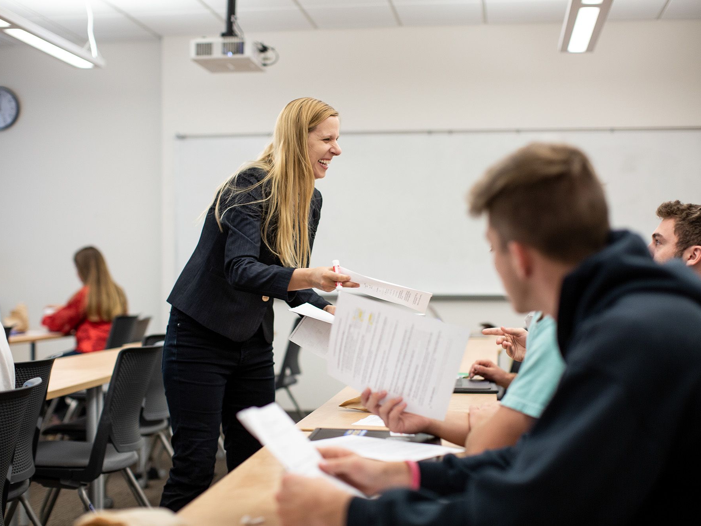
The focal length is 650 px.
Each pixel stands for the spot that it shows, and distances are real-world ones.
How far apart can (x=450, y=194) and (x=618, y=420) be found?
4542 mm

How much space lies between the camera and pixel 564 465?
25.1 inches

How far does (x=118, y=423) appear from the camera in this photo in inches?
98.4

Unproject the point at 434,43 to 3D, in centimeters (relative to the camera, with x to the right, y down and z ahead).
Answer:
(65, -170, 506)

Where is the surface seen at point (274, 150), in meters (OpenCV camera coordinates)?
(-0.22, -0.33, 1.90)

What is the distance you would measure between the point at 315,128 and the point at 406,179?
3.25m

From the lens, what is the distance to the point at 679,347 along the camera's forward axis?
2.08ft

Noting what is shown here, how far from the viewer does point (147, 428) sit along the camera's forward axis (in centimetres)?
312

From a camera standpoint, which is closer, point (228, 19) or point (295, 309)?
point (295, 309)

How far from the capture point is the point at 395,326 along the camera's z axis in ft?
3.56

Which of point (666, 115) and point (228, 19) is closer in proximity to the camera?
point (228, 19)

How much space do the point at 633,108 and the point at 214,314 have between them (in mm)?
4210

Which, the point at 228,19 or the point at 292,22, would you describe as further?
the point at 292,22

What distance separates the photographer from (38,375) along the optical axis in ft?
7.07

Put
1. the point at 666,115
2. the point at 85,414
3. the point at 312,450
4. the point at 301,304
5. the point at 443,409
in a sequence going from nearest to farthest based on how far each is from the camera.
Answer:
the point at 312,450, the point at 443,409, the point at 301,304, the point at 85,414, the point at 666,115

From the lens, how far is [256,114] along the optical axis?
5.26 metres

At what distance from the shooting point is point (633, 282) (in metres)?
0.71

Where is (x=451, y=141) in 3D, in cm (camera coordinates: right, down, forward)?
(78, -94, 505)

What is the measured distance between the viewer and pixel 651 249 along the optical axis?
7.24 feet

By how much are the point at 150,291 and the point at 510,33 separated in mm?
3548

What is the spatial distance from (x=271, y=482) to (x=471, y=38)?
4606mm

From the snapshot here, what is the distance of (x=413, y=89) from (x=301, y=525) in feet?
15.3

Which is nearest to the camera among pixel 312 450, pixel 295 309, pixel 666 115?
pixel 312 450
